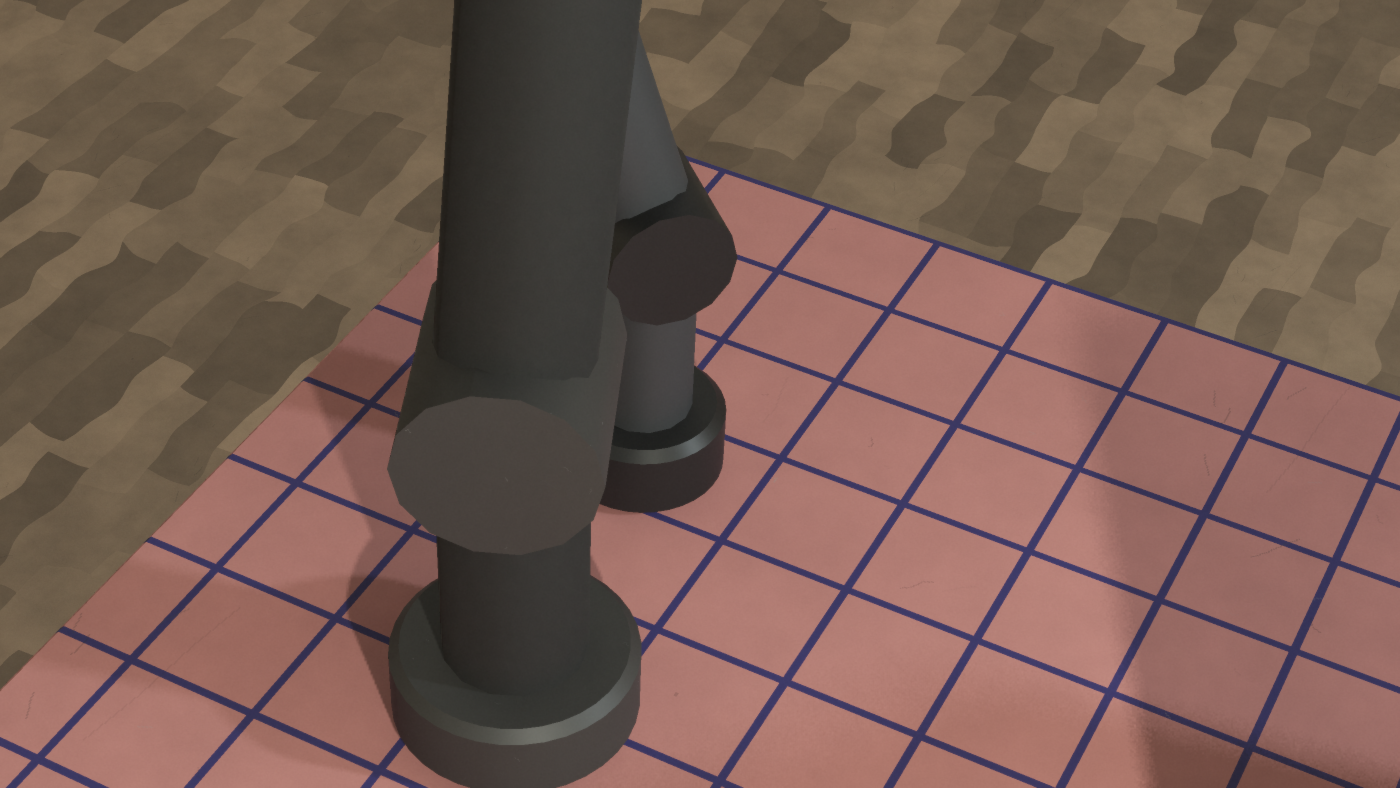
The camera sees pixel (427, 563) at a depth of 100.2 cm.
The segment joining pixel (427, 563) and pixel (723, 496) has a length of 12.6 cm.
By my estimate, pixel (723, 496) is 103.7 cm from the camera.
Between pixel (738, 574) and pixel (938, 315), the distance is 18.8 cm.
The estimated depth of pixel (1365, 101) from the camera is 250.7 cm.
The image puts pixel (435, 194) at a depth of 233.7 cm.
